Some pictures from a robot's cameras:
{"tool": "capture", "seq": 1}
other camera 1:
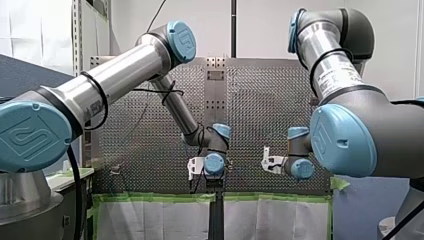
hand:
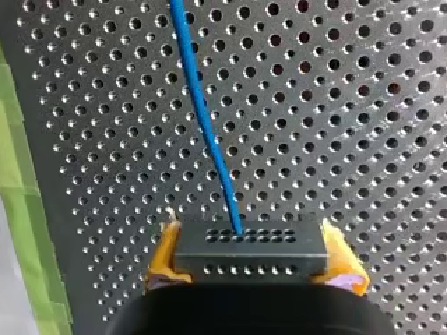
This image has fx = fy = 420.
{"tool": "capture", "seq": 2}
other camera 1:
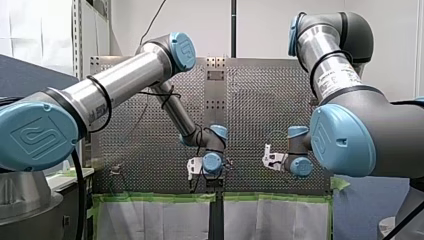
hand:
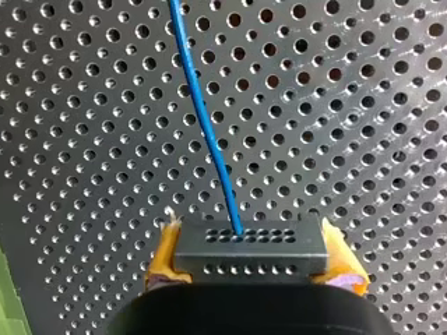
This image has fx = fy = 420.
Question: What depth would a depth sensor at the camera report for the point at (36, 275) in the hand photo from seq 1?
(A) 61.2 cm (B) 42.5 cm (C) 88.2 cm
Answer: B

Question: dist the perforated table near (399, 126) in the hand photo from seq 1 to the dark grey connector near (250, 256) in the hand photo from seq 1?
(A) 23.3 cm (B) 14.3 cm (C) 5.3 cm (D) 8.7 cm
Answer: A

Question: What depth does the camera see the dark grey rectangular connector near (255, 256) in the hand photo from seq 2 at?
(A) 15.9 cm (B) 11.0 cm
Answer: B

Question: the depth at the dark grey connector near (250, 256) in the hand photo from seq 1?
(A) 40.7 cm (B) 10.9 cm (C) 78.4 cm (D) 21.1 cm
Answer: B

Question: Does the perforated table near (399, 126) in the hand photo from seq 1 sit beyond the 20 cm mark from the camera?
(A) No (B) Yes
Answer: B

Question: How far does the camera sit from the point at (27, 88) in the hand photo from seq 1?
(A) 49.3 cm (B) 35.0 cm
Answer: B

